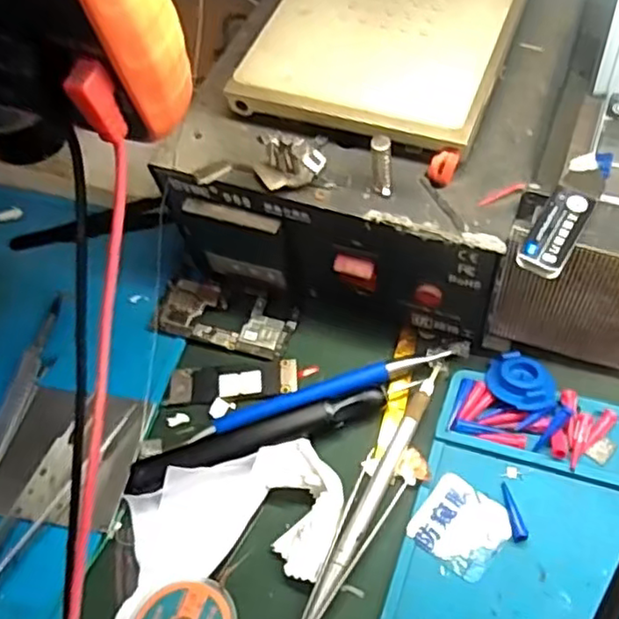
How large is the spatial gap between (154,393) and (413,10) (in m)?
0.223

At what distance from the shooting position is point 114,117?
0.749ft

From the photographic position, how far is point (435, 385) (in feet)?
1.046

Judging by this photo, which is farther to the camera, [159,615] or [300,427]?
[300,427]

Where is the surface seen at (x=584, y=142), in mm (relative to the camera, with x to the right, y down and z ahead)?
(169, -102, 392)

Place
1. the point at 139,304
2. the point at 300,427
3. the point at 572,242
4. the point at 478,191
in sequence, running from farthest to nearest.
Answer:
1. the point at 139,304
2. the point at 300,427
3. the point at 478,191
4. the point at 572,242

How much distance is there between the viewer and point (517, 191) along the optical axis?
0.275 meters

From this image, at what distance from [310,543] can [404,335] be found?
0.119m

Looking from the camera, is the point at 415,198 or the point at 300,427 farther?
the point at 300,427

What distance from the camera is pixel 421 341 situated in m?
0.338

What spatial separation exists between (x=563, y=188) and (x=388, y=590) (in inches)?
7.39

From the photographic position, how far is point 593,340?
29.7cm

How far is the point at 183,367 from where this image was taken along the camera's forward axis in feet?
1.142

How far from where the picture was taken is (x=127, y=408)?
33.0 cm

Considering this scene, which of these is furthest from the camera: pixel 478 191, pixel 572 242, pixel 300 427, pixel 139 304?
pixel 139 304

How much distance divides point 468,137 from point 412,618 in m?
0.205

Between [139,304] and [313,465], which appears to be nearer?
[313,465]

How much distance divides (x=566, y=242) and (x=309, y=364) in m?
0.146

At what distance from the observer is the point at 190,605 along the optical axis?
273 mm

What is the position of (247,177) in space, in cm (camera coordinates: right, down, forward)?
(-2.6, -5.6, 29.9)

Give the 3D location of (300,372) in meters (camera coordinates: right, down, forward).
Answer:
(-0.004, 0.033, 0.336)

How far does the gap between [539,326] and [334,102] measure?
13.9 centimetres

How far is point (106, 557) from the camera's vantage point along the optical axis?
0.980 ft
